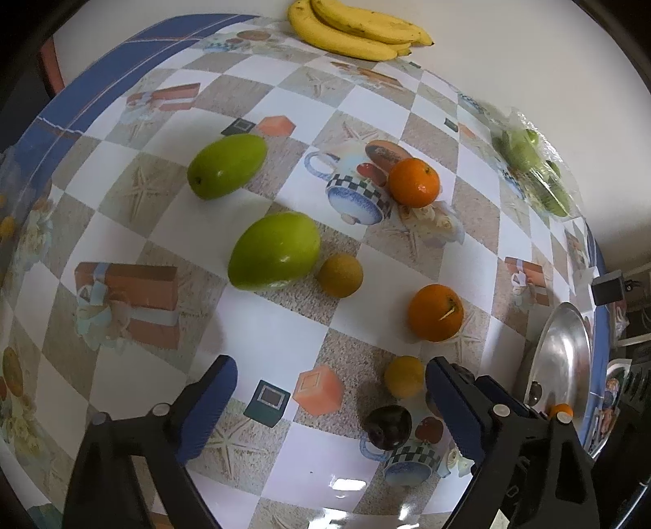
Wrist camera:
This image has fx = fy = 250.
Say the depth of the point at (185,414).
=> About 0.064m
In three-dimensional space, how far apart are the point at (425,364) and the point at (182,263)?
=> About 0.172m
Length of the straight line joining the point at (458,197) and the point at (173,152)?
=> About 0.249m
is the point at (469,211) closer than 0.4m to the camera
=> Yep
Is the point at (458,197) more in the foreground than the point at (425,364)?
=> Nope
What is the depth value of the point at (366,476)?
=> About 0.130m
Distance from the point at (366,476) to the point at (185,414)?
=> About 0.128m
